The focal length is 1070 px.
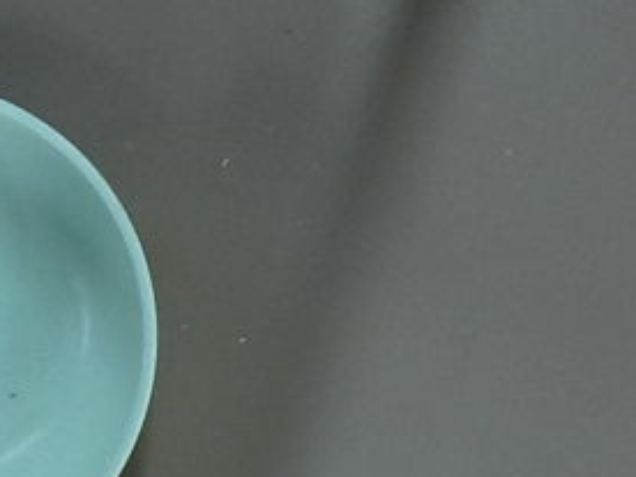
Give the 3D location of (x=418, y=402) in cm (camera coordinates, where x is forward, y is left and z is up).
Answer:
(32.7, -3.1, -5.0)

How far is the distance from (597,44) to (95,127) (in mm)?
158

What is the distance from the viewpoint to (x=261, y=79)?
333 mm

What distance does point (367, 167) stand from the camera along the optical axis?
330 mm

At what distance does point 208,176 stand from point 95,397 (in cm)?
7.6

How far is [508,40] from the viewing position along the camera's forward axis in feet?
1.081

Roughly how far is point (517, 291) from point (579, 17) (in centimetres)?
8.7

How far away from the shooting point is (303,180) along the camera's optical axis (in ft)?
1.086

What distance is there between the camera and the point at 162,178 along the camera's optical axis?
0.334 meters

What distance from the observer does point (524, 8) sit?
33.0 cm

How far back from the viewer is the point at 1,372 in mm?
333

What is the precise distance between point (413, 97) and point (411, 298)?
0.062 m

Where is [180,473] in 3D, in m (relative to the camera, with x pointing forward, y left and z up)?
(0.330, 0.043, -0.073)

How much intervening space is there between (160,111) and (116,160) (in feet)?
0.067

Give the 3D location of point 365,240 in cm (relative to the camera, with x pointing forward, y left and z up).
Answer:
(33.0, -1.5, -0.1)

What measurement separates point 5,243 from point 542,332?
169mm

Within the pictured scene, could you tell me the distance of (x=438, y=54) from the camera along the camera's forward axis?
0.330 m

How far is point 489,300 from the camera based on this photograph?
32.7cm
